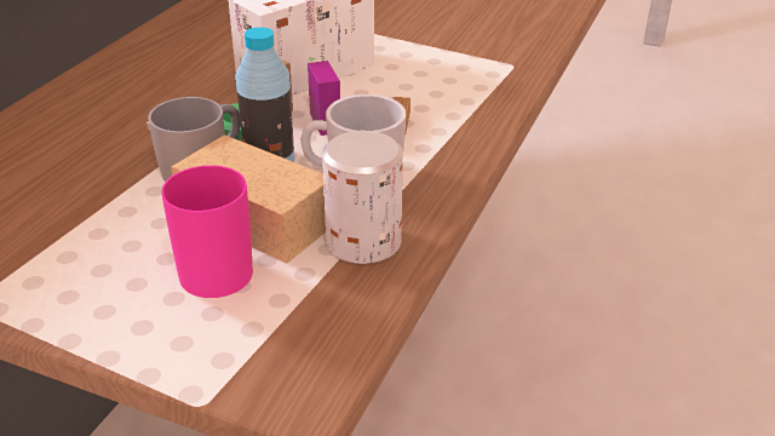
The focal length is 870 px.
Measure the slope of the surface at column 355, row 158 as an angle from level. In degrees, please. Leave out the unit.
0
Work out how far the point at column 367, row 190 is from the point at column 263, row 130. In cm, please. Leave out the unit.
20
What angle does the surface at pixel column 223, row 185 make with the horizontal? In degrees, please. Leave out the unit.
89
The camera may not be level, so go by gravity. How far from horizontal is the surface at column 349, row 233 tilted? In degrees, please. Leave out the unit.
90
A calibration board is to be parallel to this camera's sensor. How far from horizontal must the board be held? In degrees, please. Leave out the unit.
54
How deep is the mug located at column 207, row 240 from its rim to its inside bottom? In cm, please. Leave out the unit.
9
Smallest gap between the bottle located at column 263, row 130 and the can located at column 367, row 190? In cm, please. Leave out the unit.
12
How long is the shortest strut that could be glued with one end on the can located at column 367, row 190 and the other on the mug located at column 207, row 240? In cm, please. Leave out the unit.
7
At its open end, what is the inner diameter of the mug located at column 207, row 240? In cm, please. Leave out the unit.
7
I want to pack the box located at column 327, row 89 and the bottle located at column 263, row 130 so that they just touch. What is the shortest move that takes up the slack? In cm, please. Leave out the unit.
5
